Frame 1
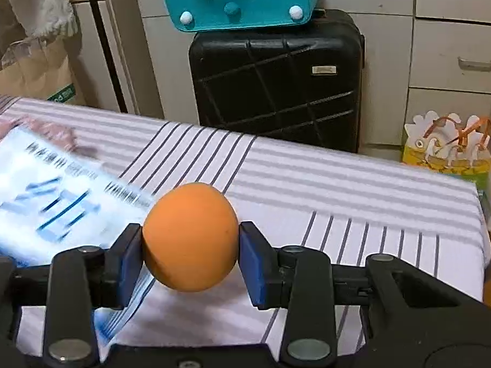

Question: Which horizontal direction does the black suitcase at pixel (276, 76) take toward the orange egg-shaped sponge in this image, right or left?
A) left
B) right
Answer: A)

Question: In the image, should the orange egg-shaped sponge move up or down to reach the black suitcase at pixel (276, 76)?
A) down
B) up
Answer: B)

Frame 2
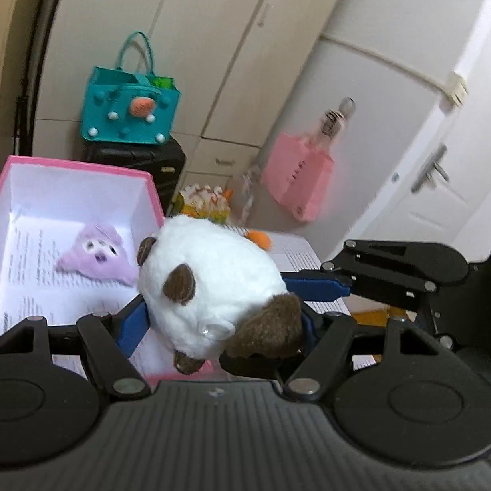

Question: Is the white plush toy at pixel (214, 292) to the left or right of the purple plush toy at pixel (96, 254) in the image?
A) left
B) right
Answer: B)

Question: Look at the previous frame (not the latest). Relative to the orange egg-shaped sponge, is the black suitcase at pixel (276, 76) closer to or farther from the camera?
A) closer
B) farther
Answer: B)

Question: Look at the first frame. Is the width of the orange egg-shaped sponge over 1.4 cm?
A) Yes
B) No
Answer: A)

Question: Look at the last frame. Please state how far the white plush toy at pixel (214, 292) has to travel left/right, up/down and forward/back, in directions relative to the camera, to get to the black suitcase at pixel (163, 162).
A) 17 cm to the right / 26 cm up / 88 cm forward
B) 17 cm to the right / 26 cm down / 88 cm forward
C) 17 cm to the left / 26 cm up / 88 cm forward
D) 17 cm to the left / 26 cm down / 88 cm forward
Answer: C)

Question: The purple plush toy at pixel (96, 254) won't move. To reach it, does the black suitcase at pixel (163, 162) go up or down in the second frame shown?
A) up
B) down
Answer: B)

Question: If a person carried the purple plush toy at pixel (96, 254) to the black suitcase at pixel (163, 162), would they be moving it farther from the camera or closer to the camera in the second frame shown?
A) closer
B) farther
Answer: B)

